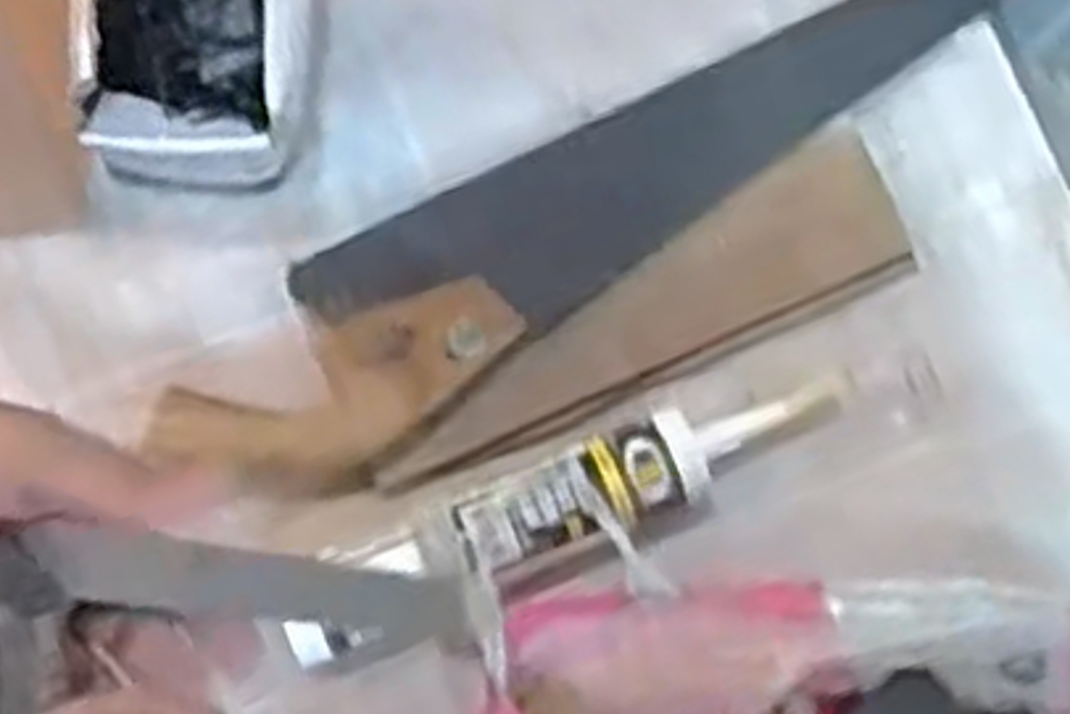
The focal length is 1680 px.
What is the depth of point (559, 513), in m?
0.788
